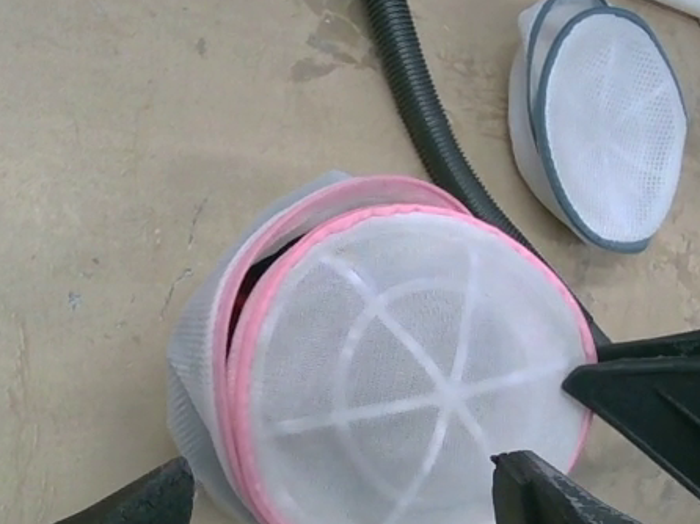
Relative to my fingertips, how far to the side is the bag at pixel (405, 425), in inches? Right by 0.5 inches.
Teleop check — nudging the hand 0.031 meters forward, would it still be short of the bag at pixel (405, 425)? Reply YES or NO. YES.
